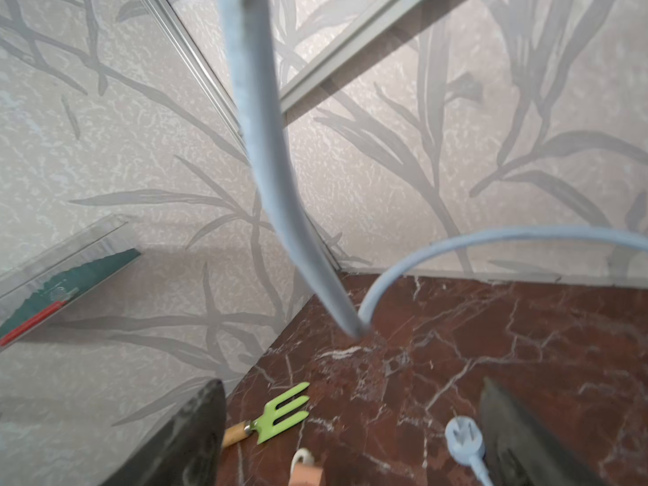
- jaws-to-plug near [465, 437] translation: right by 11.7 centimeters, down by 23.6 centimeters, forward by 12.2 centimeters
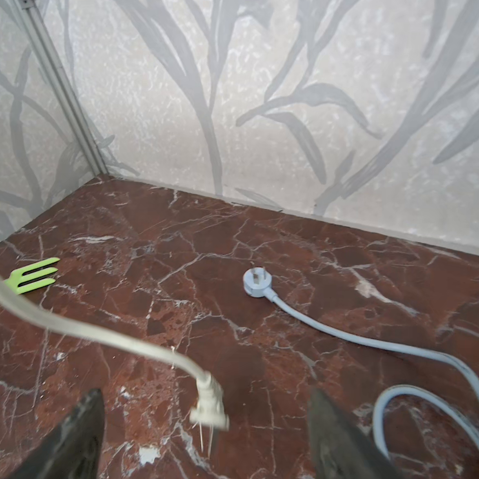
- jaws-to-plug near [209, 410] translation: right by 0.4 centimeters, down by 17.0 centimeters, forward by 11.0 centimeters
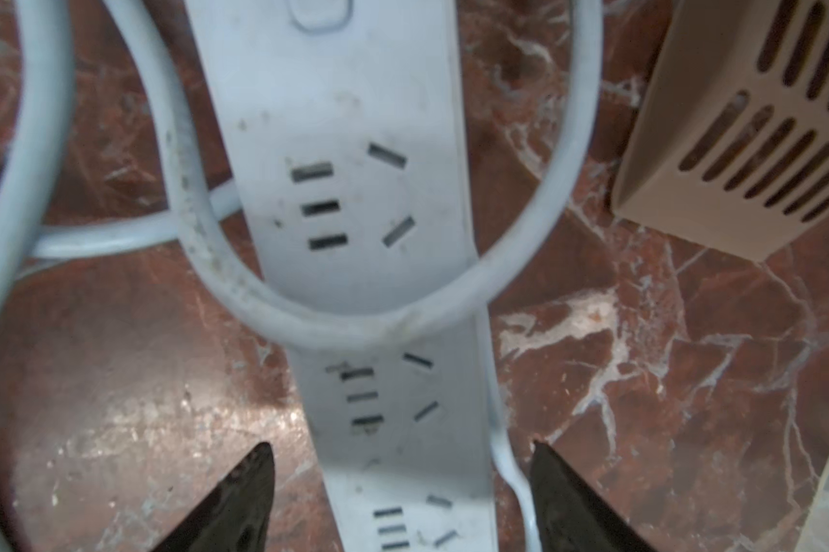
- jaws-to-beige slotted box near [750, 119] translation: right by 10.3 centimeters, up by 8.2 centimeters, forward by 4.3 centimeters
